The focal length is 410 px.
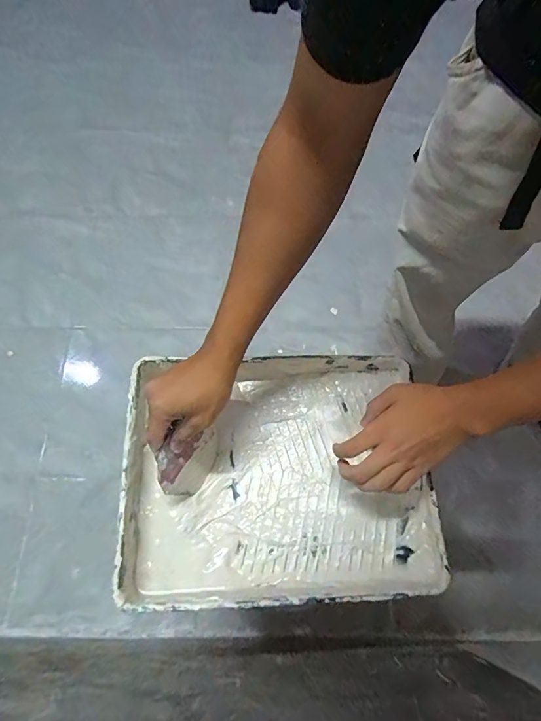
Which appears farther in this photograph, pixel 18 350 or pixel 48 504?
pixel 18 350

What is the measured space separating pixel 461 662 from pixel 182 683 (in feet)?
1.468

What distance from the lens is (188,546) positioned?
1.556 ft

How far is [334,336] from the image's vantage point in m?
1.115

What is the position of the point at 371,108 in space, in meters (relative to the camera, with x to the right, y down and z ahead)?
(0.080, -0.201, 0.325)

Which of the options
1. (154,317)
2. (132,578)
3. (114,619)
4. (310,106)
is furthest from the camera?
(154,317)

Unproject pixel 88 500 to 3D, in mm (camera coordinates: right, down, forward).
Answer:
(-420, 325, 944)

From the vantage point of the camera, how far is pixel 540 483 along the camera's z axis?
94.9cm

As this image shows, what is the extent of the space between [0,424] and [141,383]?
71.6 centimetres

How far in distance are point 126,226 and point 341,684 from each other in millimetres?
1227

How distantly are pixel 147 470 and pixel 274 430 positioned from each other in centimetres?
16.4

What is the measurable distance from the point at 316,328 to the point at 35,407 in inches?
29.41

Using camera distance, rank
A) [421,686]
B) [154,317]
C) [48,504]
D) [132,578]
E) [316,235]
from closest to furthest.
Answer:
[316,235]
[132,578]
[421,686]
[48,504]
[154,317]

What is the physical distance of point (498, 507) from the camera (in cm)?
93.3

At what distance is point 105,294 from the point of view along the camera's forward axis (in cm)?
119.9

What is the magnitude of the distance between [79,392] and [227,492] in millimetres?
689

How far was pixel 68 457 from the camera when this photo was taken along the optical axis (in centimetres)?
97.1

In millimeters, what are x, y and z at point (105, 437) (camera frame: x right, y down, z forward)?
(-400, 186, 988)

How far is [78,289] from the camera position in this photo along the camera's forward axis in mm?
1177

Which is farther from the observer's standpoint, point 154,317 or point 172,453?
point 154,317

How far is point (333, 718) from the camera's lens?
45.6 cm

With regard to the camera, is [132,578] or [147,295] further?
[147,295]

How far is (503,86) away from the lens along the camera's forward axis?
1.289ft
